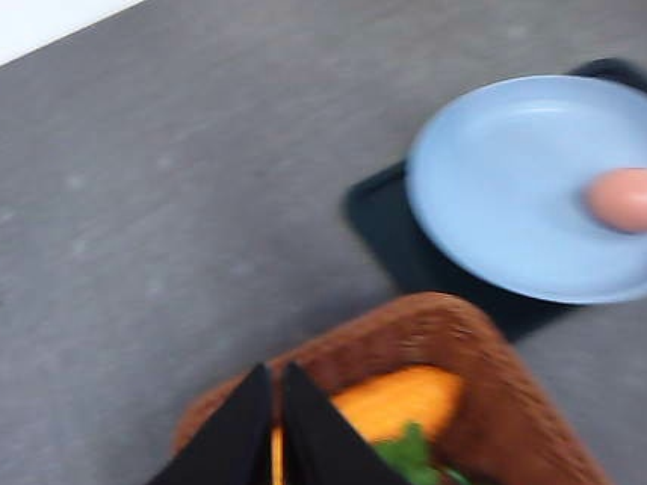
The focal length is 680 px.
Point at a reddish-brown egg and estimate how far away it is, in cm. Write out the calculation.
Position in the image: (638, 200)
Edge pixels: (639, 168), (639, 231)
Size in the image = 231 − 168 = 63 px
True size ≈ 4.4 cm
Distance = focal length × true size / size in the image = 680 × 4.4 / 63 = 47.5 cm
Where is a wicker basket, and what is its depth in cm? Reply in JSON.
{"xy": [493, 375], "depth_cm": 39.5}
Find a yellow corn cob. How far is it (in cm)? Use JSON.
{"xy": [395, 401], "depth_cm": 39.5}
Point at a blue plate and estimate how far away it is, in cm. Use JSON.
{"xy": [508, 179], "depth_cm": 53.5}
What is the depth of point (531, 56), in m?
0.61
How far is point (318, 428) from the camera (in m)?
0.10
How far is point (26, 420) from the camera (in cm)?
49.1
